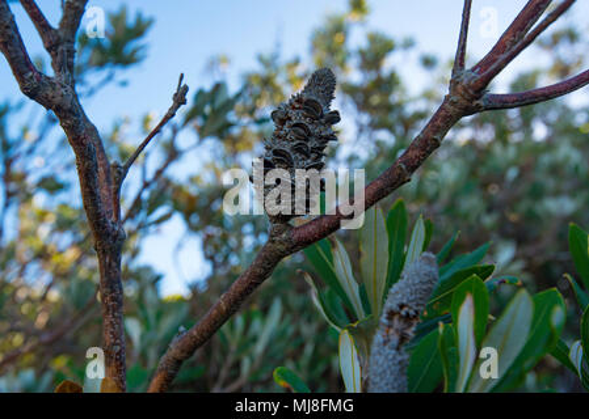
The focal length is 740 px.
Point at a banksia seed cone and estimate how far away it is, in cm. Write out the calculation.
Pixel: (301, 136)
Endpoints: (274, 221), (323, 68)
Apparent size = √((323 - 274)² + (221 - 68)²) = 161 px
Real size ≈ 11.7 cm
Depth = focal length × real size / apparent size = 740 × 11.7 / 161 = 53.8 cm
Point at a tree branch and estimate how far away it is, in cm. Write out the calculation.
Pixel: (158, 128)
Endpoints: (118, 186), (186, 85)
Apparent size = √((186 - 118)² + (186 - 85)²) = 122 px
Real size ≈ 9.0 cm
Depth = focal length × real size / apparent size = 740 × 9.0 / 122 = 54.6 cm
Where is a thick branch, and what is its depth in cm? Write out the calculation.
Pixel: (221, 309)
Endpoints: (147, 390), (287, 231)
Apparent size = √((287 - 147)² + (390 - 231)²) = 212 px
Real size ≈ 15.4 cm
Depth = focal length × real size / apparent size = 740 × 15.4 / 212 = 53.8 cm
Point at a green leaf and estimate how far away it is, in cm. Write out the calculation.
Pixel: (374, 257)
Endpoints: (374, 206), (375, 316)
Apparent size = √((375 - 374)² + (316 - 206)²) = 110 px
Real size ≈ 8.5 cm
Depth = focal length × real size / apparent size = 740 × 8.5 / 110 = 57.2 cm
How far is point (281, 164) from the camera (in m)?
0.533
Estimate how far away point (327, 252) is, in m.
0.620
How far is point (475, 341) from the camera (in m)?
0.460
